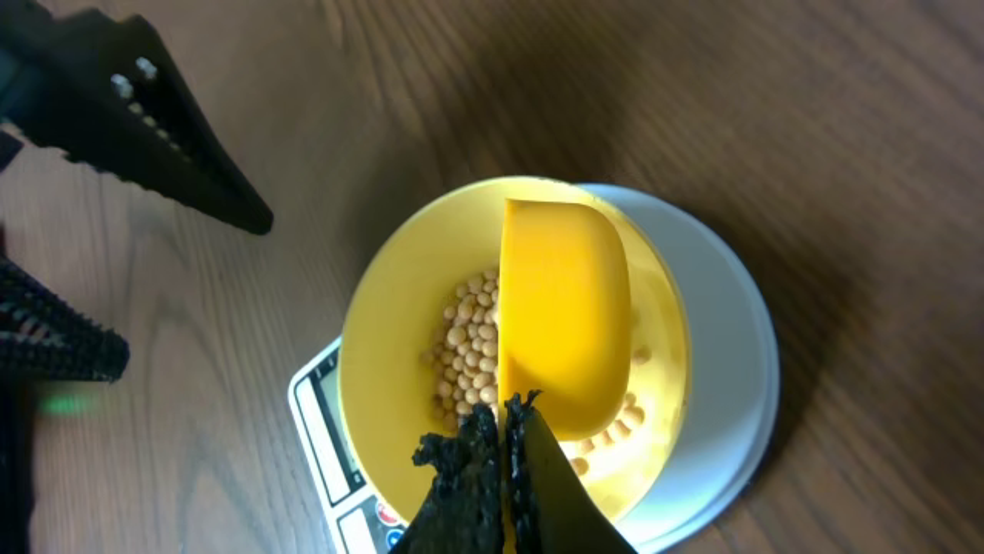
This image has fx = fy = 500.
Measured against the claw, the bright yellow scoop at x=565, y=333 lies right.
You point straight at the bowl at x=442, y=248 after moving 1.8 cm left and 0.1 cm up.
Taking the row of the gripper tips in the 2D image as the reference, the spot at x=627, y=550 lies below it.
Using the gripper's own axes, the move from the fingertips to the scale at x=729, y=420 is 8.1 cm right, 4.2 cm down and 6.0 cm forward.
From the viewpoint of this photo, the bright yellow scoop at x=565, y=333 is 11.3 cm away.
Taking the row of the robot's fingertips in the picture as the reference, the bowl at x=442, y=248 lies above it.
